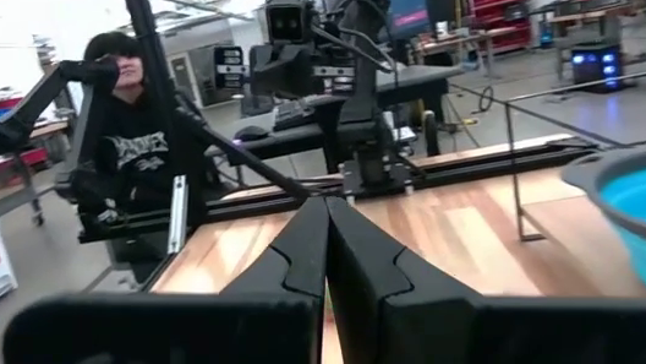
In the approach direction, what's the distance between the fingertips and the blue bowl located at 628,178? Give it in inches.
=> Roughly 9.1 in
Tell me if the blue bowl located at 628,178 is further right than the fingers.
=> Yep
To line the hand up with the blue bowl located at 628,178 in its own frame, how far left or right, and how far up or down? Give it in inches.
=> Right: 11.6 in, then down: 3.8 in
